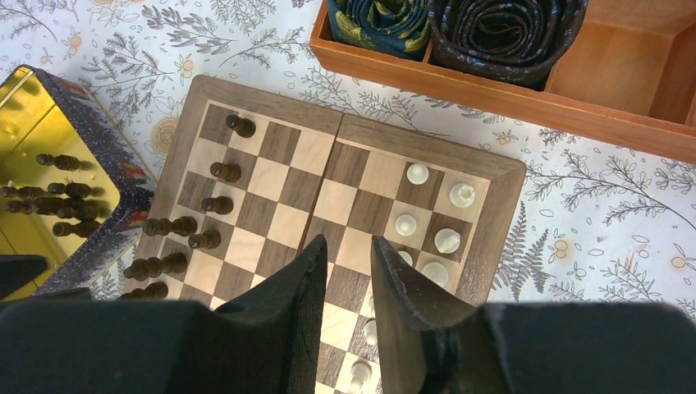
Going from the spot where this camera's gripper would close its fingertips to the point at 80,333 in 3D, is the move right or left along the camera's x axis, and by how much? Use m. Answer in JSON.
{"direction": "left", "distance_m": 0.024}

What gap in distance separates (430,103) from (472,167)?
70mm

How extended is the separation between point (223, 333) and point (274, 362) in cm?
1.7

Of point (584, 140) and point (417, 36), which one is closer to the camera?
point (417, 36)

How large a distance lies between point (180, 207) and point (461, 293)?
0.241 meters

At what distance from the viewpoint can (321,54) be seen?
0.912 ft

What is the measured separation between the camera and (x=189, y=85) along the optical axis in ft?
1.111

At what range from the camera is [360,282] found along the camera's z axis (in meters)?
0.272

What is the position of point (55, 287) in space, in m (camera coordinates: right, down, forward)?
(-0.257, 0.075, 0.304)

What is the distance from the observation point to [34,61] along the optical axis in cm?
37.6

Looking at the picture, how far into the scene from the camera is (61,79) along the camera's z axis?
0.334 m

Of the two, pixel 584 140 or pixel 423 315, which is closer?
pixel 423 315

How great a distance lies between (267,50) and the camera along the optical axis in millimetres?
325

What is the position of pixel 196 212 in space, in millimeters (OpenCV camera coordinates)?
(-132, 9, 302)

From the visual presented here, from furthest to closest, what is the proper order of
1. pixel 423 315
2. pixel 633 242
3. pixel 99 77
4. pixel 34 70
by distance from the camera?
pixel 99 77
pixel 34 70
pixel 633 242
pixel 423 315

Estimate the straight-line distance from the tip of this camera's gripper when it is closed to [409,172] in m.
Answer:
0.129

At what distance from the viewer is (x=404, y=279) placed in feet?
0.309

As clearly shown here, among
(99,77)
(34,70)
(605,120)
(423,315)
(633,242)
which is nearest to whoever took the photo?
(423,315)

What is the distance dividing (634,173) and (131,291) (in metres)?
0.399

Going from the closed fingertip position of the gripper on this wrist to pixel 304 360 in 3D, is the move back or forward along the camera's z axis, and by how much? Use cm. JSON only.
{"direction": "back", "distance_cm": 6.8}

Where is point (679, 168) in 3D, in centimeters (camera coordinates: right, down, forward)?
(24.0, -2.4, 25.7)

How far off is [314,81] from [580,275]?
266 millimetres

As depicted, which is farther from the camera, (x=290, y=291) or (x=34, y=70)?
(x=34, y=70)

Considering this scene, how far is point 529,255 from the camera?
0.896 feet

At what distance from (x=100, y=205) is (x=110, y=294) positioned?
8.8 centimetres

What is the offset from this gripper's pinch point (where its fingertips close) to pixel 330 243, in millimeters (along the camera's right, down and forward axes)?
(-16, 15, 128)

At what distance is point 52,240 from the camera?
14.11 inches
